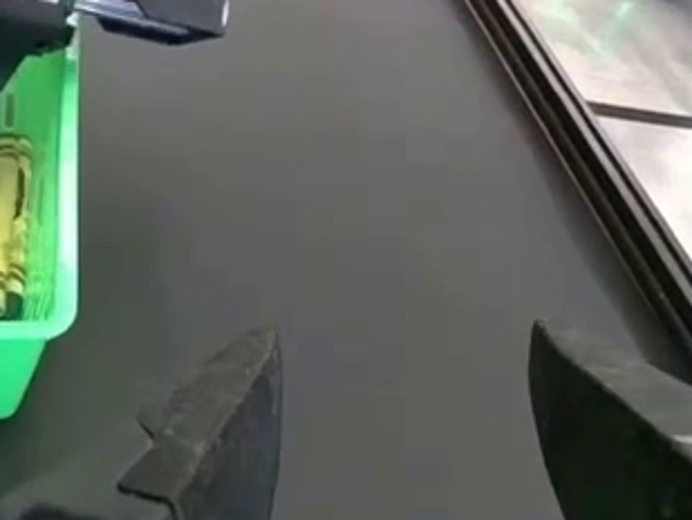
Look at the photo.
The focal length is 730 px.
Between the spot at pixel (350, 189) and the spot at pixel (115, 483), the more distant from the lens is the spot at pixel (350, 189).
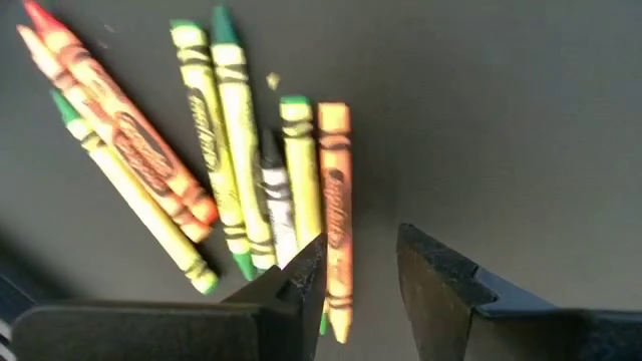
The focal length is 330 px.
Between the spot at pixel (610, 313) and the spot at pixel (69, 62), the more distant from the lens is the spot at pixel (69, 62).
